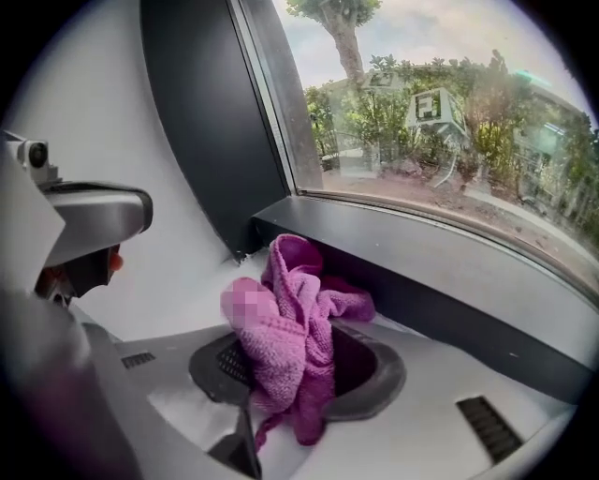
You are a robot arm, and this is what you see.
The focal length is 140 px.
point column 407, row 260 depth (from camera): 7.3 cm.
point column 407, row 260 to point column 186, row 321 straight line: 23.5 cm.
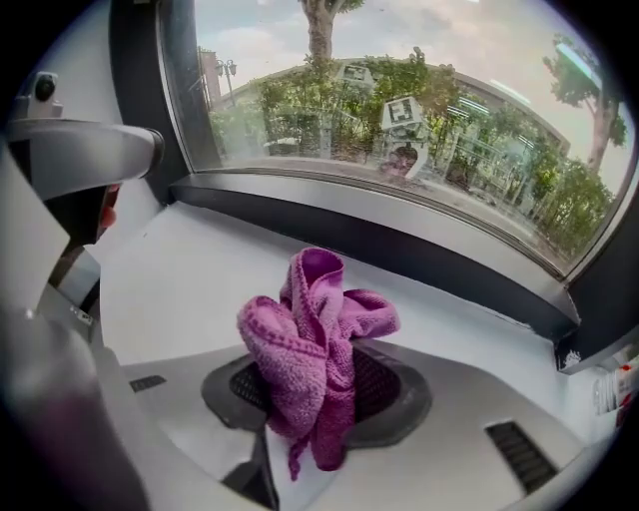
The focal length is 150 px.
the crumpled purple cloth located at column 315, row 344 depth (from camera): 6.2 cm.
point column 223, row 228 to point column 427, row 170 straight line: 29.9 cm.
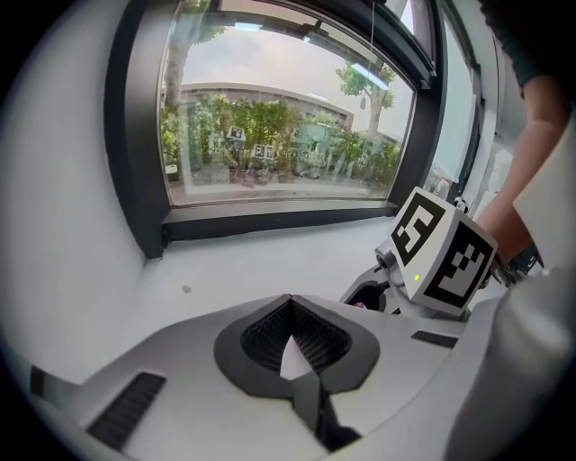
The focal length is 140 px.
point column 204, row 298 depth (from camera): 18.4 cm.
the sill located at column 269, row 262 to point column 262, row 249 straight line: 3.9 cm.
